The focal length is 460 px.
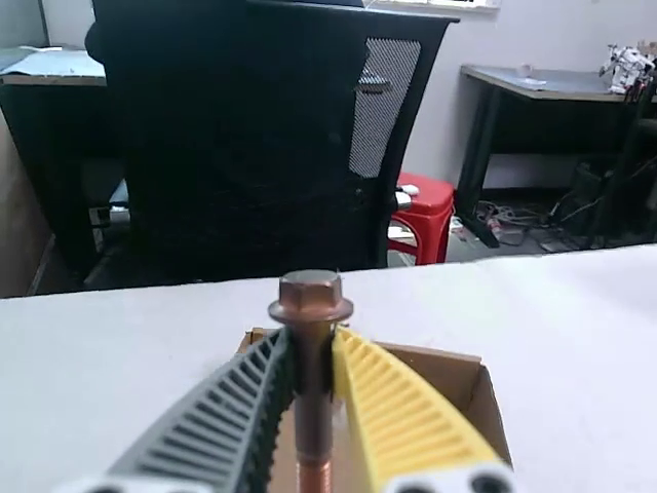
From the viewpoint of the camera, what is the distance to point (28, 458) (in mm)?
283

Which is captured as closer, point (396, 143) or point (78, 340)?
point (78, 340)

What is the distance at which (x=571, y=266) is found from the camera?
0.499m

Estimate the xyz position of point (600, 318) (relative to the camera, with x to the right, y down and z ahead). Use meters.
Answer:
(0.241, 0.065, 0.413)

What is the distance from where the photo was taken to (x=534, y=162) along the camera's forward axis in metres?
1.928

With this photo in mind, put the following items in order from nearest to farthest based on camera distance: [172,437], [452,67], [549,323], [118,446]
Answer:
1. [172,437]
2. [118,446]
3. [549,323]
4. [452,67]

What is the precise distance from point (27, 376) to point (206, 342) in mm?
131

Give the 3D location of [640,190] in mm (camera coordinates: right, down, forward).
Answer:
(1078, -192, 1609)

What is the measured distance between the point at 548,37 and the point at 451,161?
57.3 cm

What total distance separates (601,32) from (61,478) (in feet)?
7.089

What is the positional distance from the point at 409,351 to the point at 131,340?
0.231 m

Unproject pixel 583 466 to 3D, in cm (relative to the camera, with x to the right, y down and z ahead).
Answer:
(15.3, 13.2, 27.8)

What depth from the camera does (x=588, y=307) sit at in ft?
1.410

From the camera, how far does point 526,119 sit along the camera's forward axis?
177.5 cm

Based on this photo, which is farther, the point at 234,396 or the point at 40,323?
the point at 40,323

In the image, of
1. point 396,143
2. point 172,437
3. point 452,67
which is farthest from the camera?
point 452,67

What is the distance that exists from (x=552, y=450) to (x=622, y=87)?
59.94 inches

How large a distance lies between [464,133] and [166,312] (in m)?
1.683

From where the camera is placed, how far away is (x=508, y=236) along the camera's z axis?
1.746 metres

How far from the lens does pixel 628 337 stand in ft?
1.281

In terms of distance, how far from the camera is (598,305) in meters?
0.433

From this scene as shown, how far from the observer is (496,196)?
1979mm

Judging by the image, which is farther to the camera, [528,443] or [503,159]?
[503,159]
